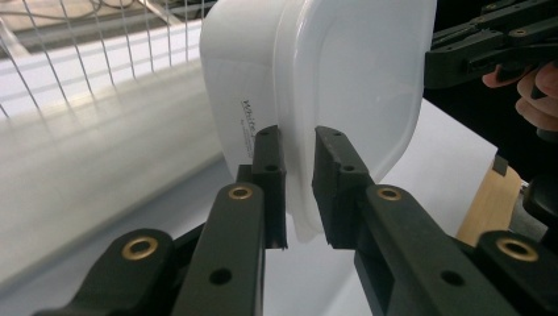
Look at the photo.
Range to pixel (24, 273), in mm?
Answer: 199
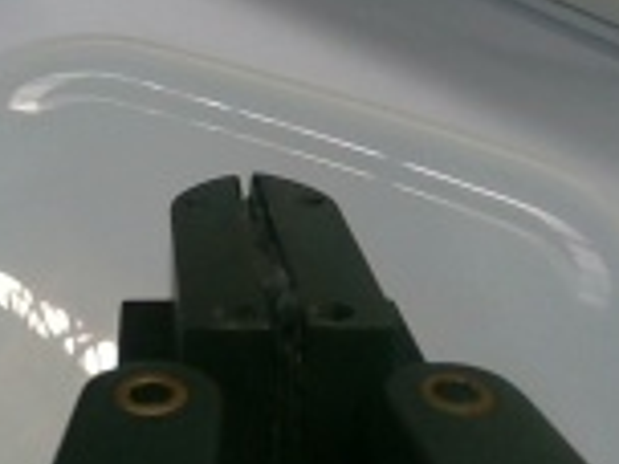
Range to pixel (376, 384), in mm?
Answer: 79
